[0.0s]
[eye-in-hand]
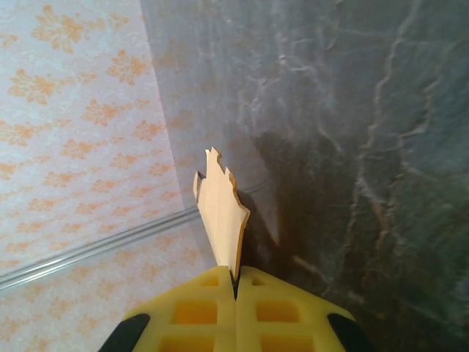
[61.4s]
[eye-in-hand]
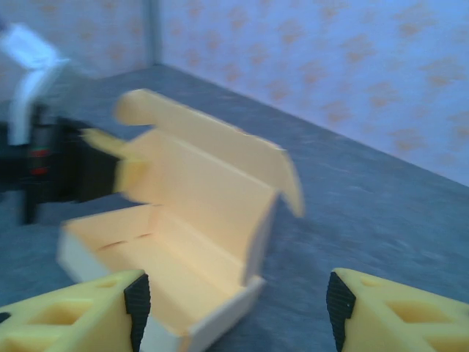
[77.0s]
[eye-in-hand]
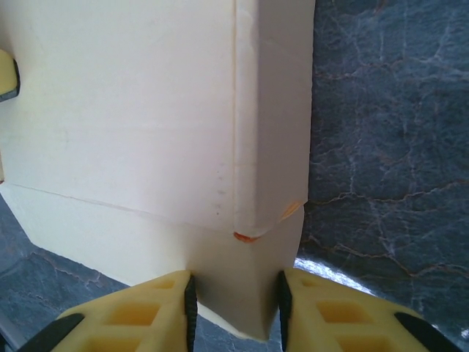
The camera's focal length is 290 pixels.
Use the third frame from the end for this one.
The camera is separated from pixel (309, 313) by 6.4 cm.
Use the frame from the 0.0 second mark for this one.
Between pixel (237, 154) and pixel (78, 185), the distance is 53.5 cm.
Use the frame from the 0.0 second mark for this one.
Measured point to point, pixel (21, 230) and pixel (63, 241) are 13.1 cm apart.
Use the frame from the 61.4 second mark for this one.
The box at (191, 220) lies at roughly 29.7 cm from the camera.
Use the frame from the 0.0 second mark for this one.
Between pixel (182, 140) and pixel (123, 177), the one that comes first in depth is pixel (182, 140).
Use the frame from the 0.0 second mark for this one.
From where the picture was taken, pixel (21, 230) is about 63.3 cm away.
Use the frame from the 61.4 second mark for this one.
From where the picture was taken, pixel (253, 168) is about 23.0 cm away.
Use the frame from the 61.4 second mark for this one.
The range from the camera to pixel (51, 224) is 33.9 cm.
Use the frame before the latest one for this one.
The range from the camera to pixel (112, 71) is 79.5 cm.
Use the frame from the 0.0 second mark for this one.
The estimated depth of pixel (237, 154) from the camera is 16.3 cm.
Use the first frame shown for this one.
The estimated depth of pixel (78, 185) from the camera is 58.5 cm.
